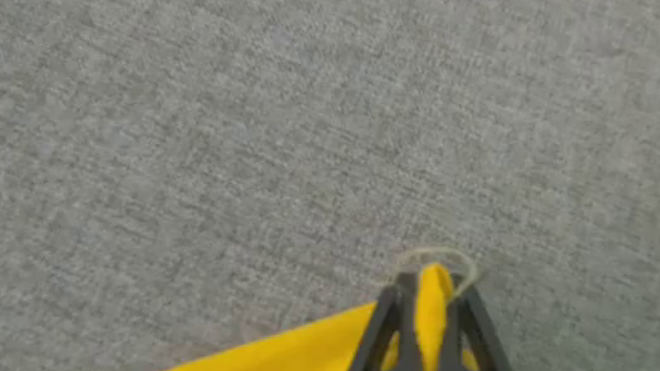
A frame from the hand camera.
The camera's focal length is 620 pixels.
### the surface at (589, 228) further than 8 inches from cam
Reply YES or NO.
NO.

### I need the actual distance from the surface at (589, 228) to the surface at (79, 222), not the on-screen one. Use a full sentence.
As the crow flies, the surface at (589, 228) to the surface at (79, 222) is 4.0 inches.

### What's the depth to the surface at (610, 135)? Use a full sentence.
The image puts the surface at (610, 135) at a depth of 5.1 inches.

